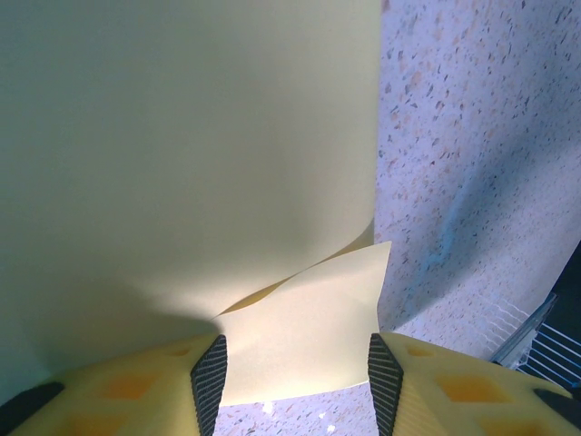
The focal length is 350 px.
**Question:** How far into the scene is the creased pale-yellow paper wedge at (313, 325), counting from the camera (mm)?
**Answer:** Approximately 118 mm.

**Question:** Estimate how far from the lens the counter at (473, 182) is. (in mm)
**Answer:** 153 mm.

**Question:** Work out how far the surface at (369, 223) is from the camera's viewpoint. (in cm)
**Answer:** 11.4 cm.

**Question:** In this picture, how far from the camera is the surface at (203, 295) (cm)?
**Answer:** The depth is 8.2 cm.

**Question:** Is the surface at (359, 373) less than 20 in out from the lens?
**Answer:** yes

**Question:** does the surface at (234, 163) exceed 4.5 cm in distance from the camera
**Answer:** yes

